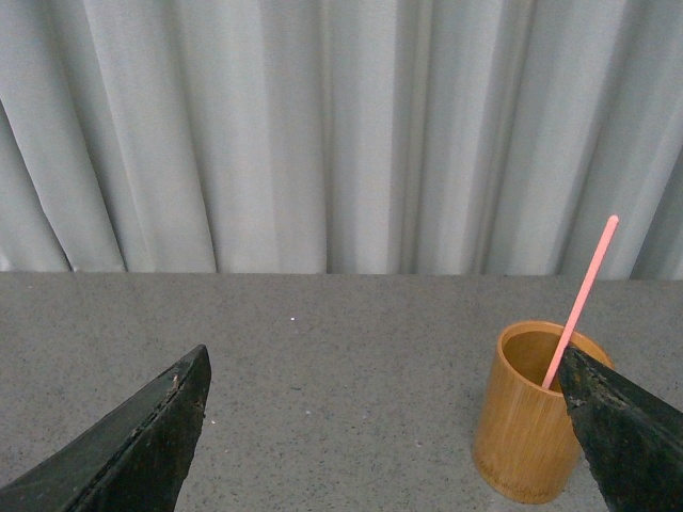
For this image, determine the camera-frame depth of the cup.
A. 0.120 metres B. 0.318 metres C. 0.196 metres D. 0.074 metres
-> B
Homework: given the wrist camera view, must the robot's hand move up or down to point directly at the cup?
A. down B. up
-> A
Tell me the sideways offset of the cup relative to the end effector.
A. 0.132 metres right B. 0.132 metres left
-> A
